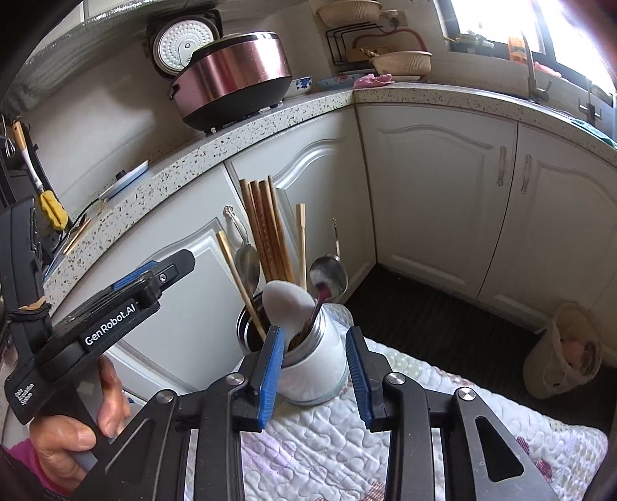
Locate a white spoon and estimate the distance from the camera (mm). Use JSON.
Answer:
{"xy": [287, 304], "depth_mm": 211}

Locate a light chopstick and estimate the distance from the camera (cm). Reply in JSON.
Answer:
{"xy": [237, 278], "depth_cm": 22.5}

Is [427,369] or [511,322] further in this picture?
[511,322]

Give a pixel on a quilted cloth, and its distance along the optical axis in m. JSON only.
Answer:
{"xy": [319, 442], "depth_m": 0.224}

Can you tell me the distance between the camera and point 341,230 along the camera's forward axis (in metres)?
0.726

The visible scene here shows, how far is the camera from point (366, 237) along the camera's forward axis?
0.867 m

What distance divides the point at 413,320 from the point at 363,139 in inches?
26.04

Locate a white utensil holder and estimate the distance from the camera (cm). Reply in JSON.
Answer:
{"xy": [316, 365], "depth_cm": 20.6}

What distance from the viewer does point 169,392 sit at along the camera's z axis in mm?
64

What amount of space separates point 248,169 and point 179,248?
0.632 ft

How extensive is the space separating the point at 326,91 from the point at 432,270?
76.3 cm

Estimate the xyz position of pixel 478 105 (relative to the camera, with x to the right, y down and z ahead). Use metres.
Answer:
(0.372, -0.372, 0.326)

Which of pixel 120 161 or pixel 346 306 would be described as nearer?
pixel 120 161

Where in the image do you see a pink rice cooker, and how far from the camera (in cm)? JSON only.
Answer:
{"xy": [235, 77], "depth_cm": 34.7}

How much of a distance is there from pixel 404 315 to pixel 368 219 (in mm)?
387

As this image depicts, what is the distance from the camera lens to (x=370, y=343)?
0.999 ft

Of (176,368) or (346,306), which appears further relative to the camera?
(346,306)

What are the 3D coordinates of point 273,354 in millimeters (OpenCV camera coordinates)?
(-16, 34, 95)

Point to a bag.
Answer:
(563, 351)

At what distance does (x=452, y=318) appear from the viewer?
78.4 cm

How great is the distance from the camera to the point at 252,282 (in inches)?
9.33

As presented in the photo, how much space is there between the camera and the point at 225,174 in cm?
37.8

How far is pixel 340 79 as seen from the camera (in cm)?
65.7
